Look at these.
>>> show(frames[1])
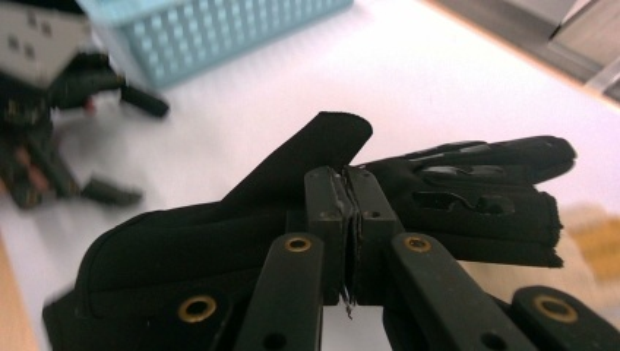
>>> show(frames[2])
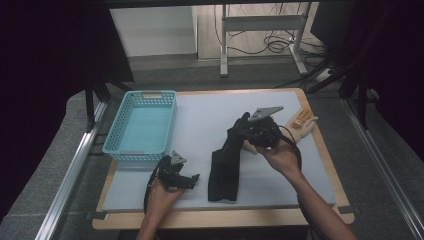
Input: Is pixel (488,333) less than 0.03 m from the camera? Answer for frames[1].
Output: no
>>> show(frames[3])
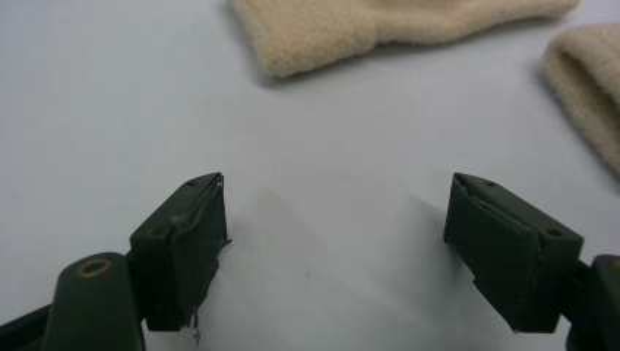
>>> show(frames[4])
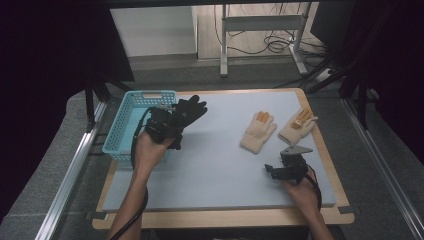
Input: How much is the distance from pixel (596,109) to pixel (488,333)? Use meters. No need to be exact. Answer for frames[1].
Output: 0.39 m
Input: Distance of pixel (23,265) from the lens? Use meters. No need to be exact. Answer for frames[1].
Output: 0.23 m
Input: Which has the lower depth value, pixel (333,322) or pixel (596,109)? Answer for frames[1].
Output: pixel (333,322)
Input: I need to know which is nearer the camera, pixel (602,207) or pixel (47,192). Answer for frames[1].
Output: pixel (47,192)
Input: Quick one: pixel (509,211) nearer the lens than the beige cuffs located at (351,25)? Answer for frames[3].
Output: yes
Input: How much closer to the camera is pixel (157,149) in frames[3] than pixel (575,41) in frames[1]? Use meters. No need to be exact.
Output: 1.15 m
